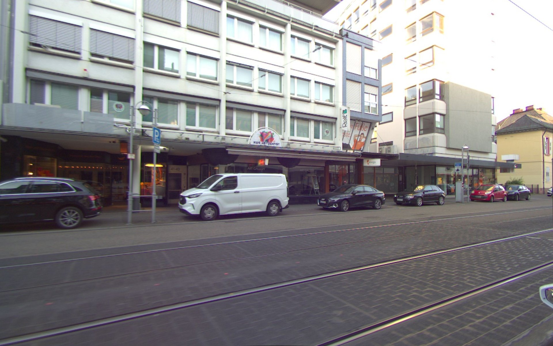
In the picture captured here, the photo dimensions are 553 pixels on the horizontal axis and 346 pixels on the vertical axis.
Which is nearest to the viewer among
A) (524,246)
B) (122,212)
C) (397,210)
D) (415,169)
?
(524,246)

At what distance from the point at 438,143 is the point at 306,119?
1590 centimetres

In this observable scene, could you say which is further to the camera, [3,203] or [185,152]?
[185,152]

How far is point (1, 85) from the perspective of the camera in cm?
1179

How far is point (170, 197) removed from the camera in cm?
1974

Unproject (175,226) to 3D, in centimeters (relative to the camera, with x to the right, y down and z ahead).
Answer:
(-356, 171, 979)

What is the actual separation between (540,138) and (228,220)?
49.4m

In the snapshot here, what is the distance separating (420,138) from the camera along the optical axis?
94.4 ft

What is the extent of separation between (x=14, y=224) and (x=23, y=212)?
156cm

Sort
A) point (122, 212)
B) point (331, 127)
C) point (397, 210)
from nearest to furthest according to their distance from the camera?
point (122, 212)
point (397, 210)
point (331, 127)

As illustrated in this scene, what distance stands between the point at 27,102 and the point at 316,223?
13548mm

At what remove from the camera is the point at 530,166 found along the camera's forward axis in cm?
4067

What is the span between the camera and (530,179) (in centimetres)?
4068

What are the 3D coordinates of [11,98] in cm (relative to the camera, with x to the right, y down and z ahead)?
(-1115, -305, 1181)

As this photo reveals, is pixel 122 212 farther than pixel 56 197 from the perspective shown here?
Yes

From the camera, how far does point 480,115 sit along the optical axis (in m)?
31.9

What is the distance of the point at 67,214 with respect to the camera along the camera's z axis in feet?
31.3

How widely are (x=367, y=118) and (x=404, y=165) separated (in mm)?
10616

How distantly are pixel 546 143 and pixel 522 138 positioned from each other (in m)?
3.56

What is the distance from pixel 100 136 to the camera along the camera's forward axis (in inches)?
490

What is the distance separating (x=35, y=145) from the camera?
12.7 metres

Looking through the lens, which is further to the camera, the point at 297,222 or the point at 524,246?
the point at 297,222

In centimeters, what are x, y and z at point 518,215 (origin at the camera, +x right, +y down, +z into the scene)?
(1017, 163, 1206)
